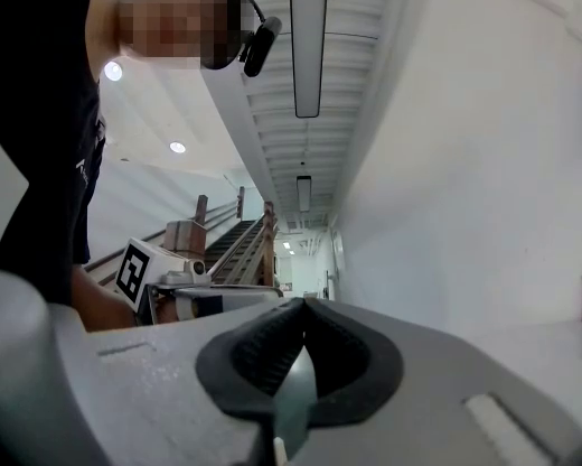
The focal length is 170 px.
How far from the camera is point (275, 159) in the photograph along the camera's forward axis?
2.521 m

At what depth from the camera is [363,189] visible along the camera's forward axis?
184.7 cm

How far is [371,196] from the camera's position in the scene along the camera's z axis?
64.40 inches

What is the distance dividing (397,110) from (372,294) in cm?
185.2

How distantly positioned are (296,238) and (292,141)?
360.6cm

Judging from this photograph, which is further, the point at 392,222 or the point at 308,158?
the point at 308,158

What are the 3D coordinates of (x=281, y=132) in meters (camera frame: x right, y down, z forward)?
(-0.145, -1.320, 1.991)

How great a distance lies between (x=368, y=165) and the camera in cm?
158.2

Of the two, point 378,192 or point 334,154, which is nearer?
point 378,192

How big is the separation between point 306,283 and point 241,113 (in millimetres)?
4978

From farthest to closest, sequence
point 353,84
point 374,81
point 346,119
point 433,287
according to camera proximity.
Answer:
point 346,119 → point 353,84 → point 374,81 → point 433,287

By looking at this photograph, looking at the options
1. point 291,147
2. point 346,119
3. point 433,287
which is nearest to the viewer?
point 433,287

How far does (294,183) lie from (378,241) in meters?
2.137

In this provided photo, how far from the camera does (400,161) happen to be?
100.0 cm

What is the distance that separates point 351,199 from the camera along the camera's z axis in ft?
7.717

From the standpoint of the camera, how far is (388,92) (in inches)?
35.68

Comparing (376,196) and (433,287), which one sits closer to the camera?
(433,287)

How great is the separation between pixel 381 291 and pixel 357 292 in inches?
35.97

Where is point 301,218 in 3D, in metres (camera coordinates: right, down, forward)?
(0.320, -0.421, 5.051)

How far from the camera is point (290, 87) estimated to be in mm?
1371

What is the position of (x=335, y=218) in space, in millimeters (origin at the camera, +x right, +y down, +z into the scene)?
(1026, -317, 3793)

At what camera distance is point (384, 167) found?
1.255 meters

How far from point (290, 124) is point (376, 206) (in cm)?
145.2
